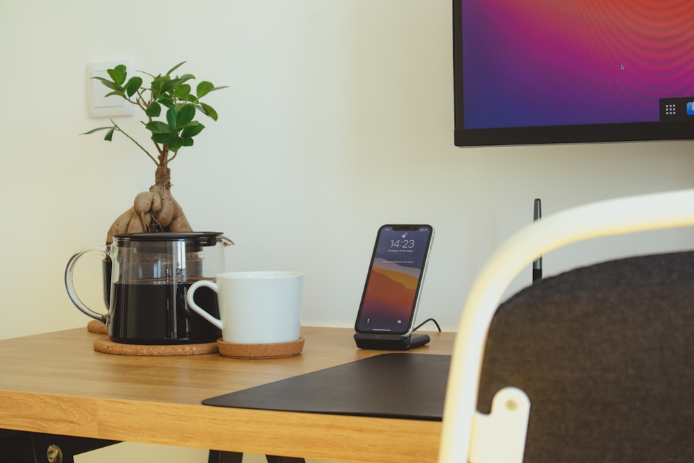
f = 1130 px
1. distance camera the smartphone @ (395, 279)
The smartphone @ (395, 279) sits about 134.7 centimeters away.
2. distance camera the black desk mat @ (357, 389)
The black desk mat @ (357, 389) sits about 108.7 centimeters away.
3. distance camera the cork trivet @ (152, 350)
The cork trivet @ (152, 350) sits about 130.9 centimeters away.
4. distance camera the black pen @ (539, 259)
The black pen @ (539, 259) sits about 141.6 centimeters away.
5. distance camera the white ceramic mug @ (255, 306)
The white ceramic mug @ (255, 306) sits about 127.9 centimeters away.
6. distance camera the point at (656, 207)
The point at (656, 207) sits about 75.4 centimeters away.
